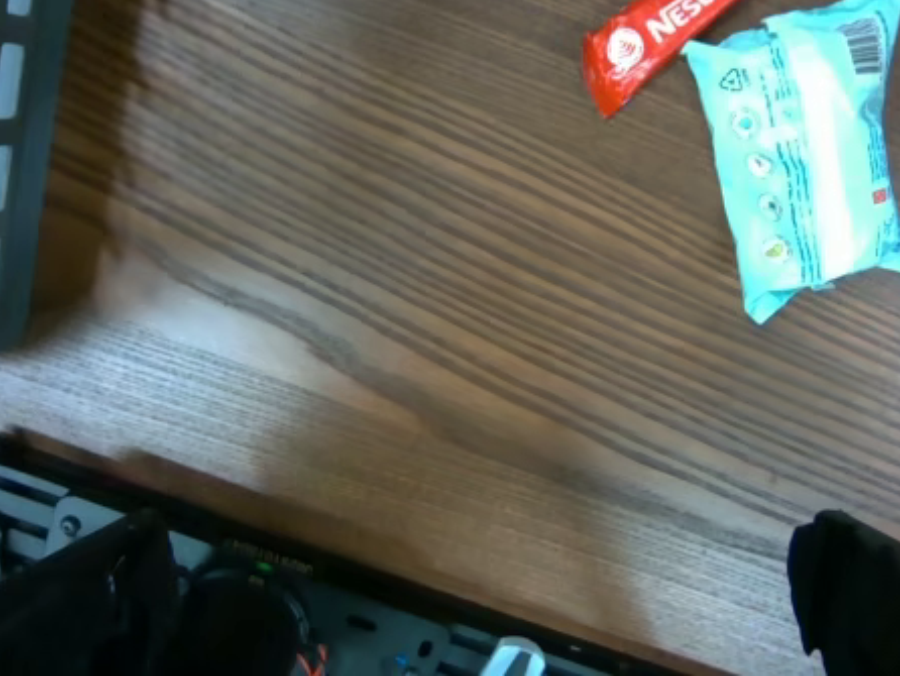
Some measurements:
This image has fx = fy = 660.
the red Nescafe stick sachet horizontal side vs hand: right
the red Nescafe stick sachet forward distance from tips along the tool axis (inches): 8.6
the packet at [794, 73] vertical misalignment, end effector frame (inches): 1.8 up
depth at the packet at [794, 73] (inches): 9.7
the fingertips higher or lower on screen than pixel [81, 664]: higher
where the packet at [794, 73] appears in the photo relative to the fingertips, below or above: above
